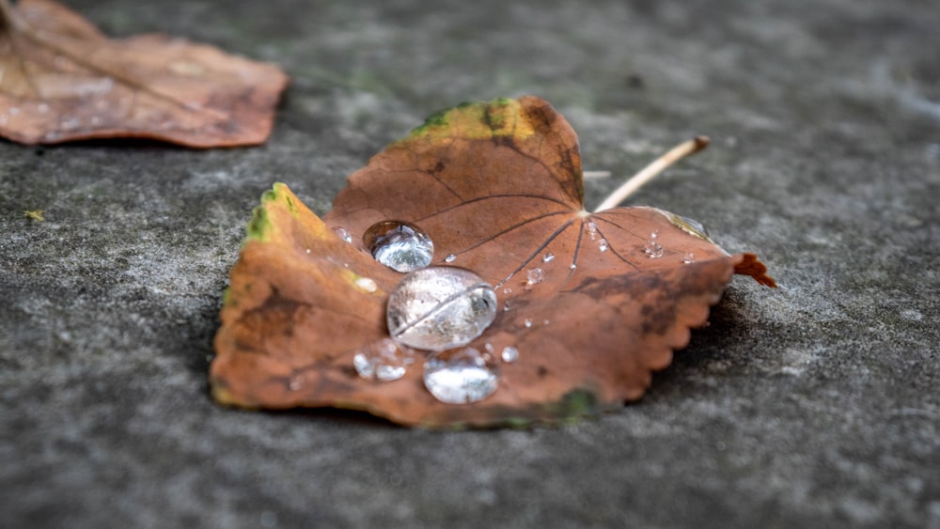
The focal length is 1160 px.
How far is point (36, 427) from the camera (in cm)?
8.6
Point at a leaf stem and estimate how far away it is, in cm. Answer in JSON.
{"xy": [653, 171], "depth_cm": 12.0}
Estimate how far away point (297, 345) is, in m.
0.09
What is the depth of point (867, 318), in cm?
11.1
